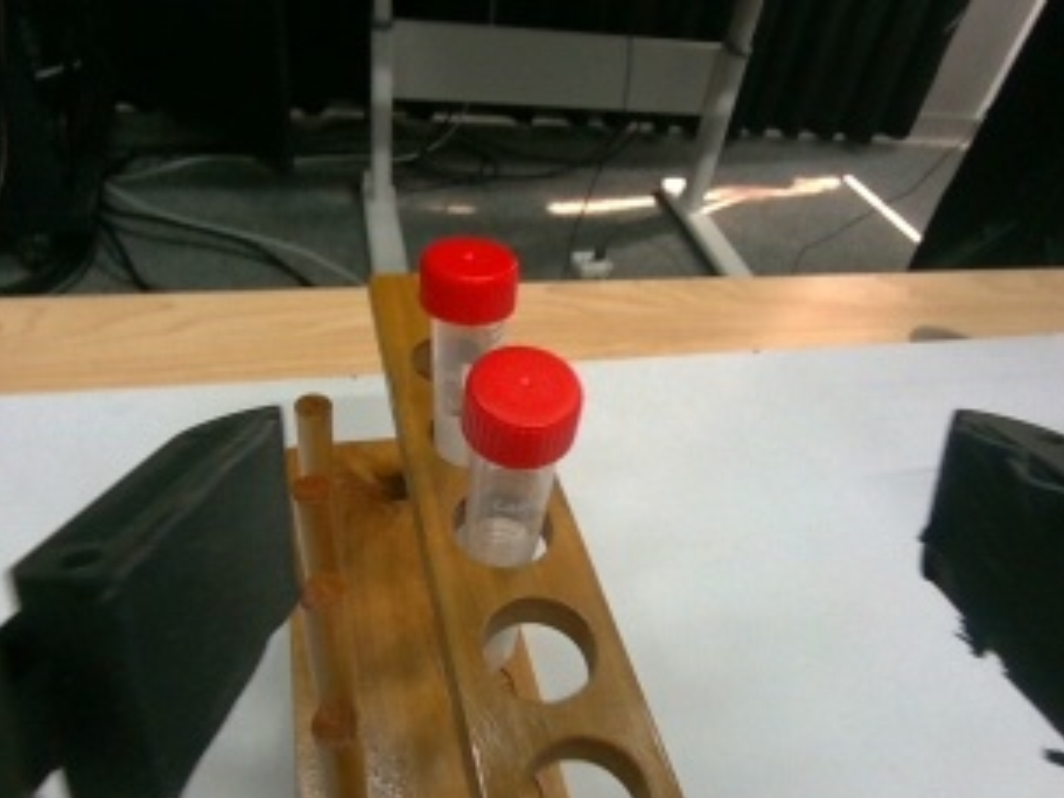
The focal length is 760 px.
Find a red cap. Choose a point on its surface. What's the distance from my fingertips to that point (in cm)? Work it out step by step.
Where the fingertips would meet: pixel (603, 472), depth ~ 11.4 cm
Red cap: pixel (519, 411), depth ~ 12.9 cm
Forward = object depth - fingertip depth = 12.9 - 11.4 = 1.5 cm
Right of the fingertips ~ -1.3 cm
Down from the fingertips ~ -0.9 cm
Total distance = sqrt(forward**2 + right**2 + down**2) = sqrt(1.5**2 + (-1.3)**2 + (-0.9)**2) = 2.2 cm
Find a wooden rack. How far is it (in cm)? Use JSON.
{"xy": [432, 733], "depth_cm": 20.3}
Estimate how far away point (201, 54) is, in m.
1.46
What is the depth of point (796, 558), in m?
0.29
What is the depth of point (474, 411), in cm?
13.1
